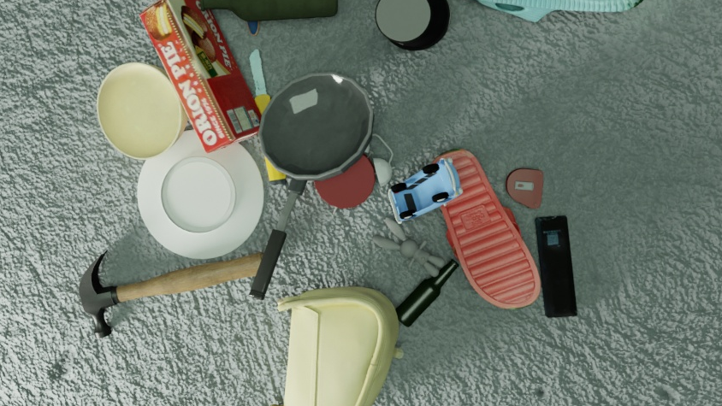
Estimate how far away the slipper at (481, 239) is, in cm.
116.3
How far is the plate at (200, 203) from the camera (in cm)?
125.3
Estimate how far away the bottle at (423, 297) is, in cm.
118.9
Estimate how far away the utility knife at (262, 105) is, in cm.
123.3
